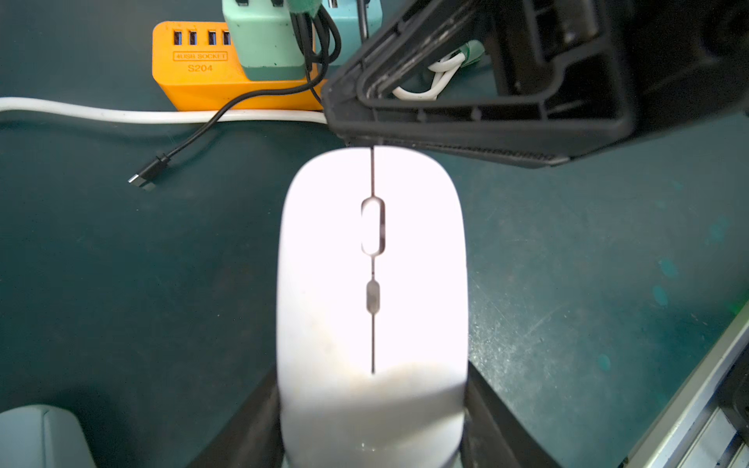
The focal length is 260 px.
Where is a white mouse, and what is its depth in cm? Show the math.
Position in the image: (417, 263)
Opposite edges: (276, 307), (468, 307)
Span in the image = 468 - 276 = 192 px
Real span: about 5.6 cm
Distance = focal length * real span / span in the image = 260 * 5.6 / 192 = 7.6 cm
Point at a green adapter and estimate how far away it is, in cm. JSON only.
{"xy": [264, 44], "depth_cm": 15.6}
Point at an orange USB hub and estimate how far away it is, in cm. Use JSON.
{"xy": [198, 81], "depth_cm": 17.3}
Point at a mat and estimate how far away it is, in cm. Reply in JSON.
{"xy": [121, 283], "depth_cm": 16.5}
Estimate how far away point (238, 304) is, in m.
0.173
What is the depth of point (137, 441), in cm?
14.9
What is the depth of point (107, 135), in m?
0.184
